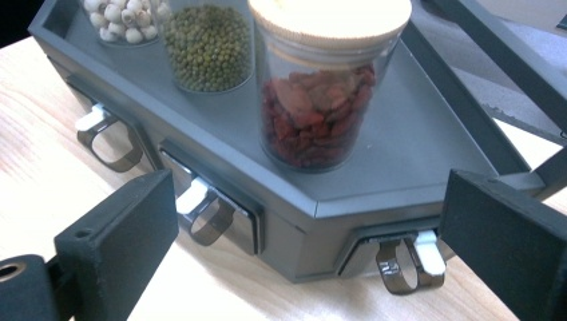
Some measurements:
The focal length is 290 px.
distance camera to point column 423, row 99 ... 22.1 cm
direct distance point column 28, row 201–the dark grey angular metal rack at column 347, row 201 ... 30.1 cm
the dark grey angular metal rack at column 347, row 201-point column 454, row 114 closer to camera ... the dark grey angular metal rack at column 347, row 201
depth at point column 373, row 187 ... 17.5 cm
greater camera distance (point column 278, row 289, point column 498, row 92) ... point column 498, row 92
